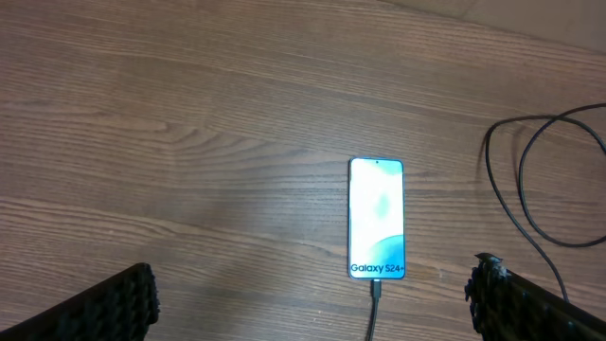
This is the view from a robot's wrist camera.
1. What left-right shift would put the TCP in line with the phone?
0.095 meters to the right
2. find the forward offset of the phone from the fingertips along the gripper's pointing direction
Roughly 0.247 meters
